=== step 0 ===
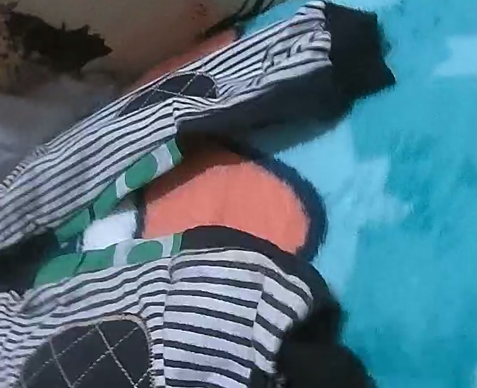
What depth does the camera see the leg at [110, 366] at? around 16.8 cm
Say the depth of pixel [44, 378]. around 19.0 cm
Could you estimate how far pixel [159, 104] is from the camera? around 24.2 cm
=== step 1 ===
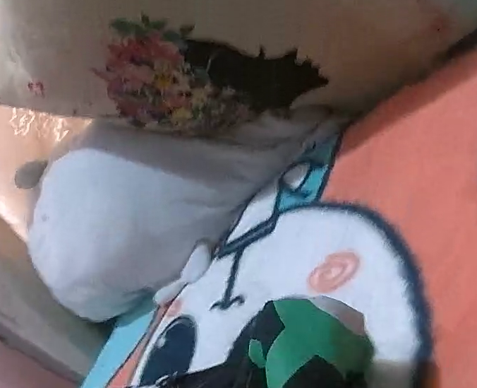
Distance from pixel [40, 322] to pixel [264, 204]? around 42.4 cm
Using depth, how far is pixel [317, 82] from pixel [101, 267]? around 28.5 cm
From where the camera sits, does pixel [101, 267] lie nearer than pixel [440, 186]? no
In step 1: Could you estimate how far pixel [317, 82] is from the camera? around 28.2 cm
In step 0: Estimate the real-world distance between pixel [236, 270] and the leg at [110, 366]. around 7.7 cm
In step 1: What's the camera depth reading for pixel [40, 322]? around 57.6 cm
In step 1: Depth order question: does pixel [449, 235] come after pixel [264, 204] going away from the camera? no
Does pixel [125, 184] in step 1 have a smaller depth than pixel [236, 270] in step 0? no
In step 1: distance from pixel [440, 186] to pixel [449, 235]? around 3.1 cm
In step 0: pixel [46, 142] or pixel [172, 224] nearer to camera pixel [172, 224]
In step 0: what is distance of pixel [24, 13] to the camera around 28.8 cm
